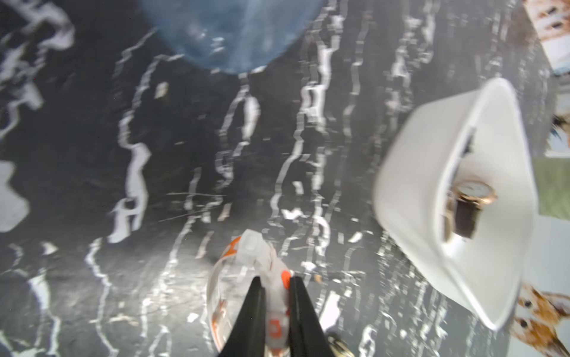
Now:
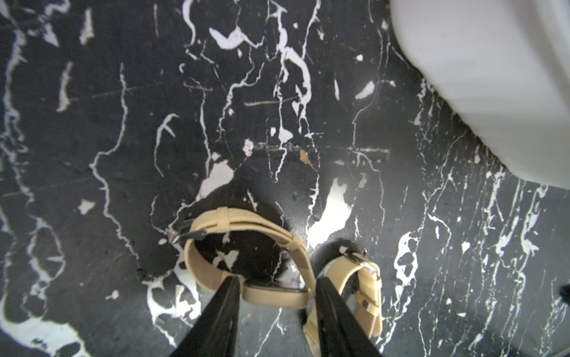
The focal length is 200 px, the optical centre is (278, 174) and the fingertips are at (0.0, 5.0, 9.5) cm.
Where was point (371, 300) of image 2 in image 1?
out of view
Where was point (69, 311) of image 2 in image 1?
out of view
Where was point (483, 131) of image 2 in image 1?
[411, 258]
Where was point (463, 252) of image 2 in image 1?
[402, 338]
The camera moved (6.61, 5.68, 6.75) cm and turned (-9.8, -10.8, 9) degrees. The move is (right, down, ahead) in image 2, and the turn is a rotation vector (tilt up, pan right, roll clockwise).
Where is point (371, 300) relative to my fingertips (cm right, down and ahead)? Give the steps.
In image 1: out of view, so can't triangulate
Depth ≈ 12.7 cm
Right of the camera ≈ 5.9 cm
Down from the camera ≈ 7.6 cm
Offset = (right, down, depth) − fingertips = (5.9, 7.6, 12.7) − (0.0, 5.0, 9.5) = (5.9, 2.6, 3.2) cm
Between the fingers? no
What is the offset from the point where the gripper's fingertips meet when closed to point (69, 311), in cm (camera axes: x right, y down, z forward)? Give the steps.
In image 1: out of view, so can't triangulate
Depth ≈ 8.9 cm
Right of the camera ≈ -9.4 cm
Down from the camera ≈ 5.8 cm
Offset = (right, down, depth) − fingertips = (-9.4, 5.8, 8.9) − (0.0, 5.0, 9.5) = (-9.4, 0.8, -0.6) cm
Between the fingers? no
